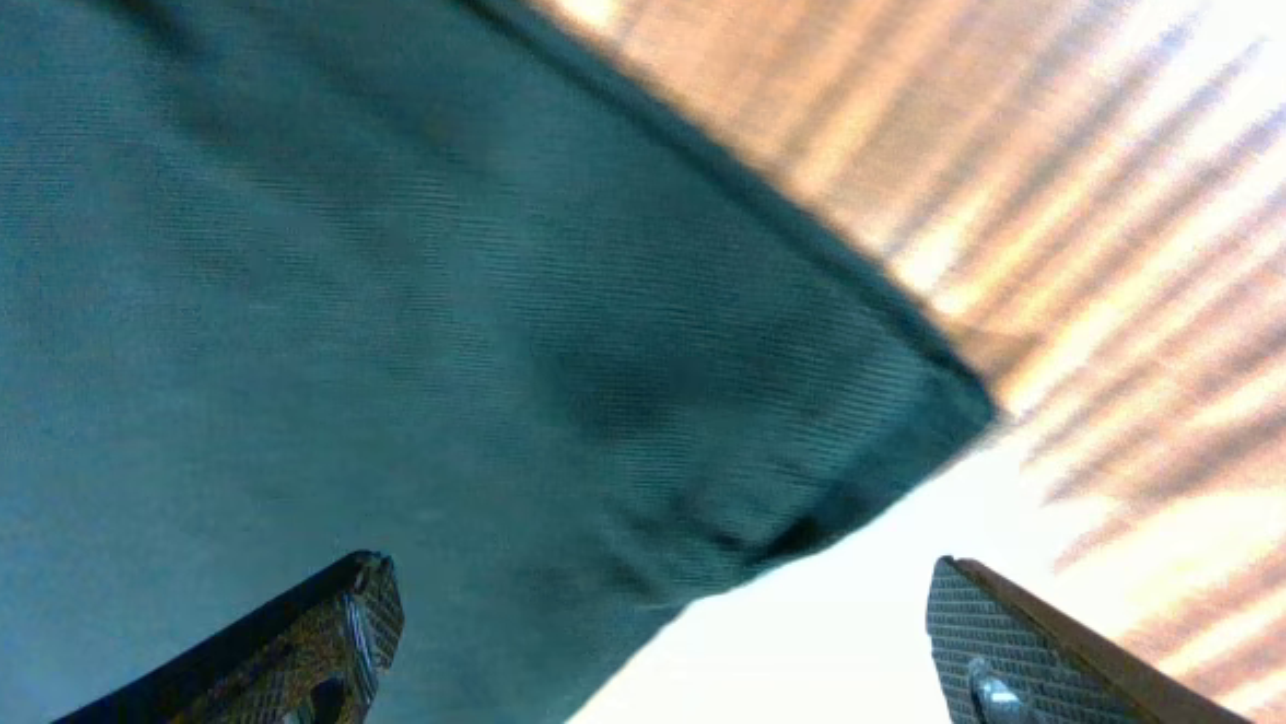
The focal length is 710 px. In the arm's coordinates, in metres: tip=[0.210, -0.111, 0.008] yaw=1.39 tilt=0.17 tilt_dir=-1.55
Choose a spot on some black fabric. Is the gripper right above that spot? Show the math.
Black fabric: pixel (403, 309)
Spot straight below the gripper: (686, 482)
Gap right in the image ≈ -0.045 m
Gap up in the image ≈ 0.026 m
Image right, in the arm's axes = (cos(yaw), sin(yaw)) = (cos(1.39), sin(1.39)) = (0.180, 0.984)
Image up, in the arm's axes = (-sin(yaw), cos(yaw)) = (-0.984, 0.180)
Move = gap right × image right + gap up × image up = -0.045 × (0.180, 0.984) + 0.026 × (-0.984, 0.180) = (-0.034, -0.040) m
Goal = tip + move = (0.210, -0.111) + (-0.034, -0.040) = (0.176, -0.151) m
Distance to move = √((-0.034)² + (-0.040)²) = 0.052 m
Lined up (within 0.02 m)? 0.052 ≥ 0.02, so no
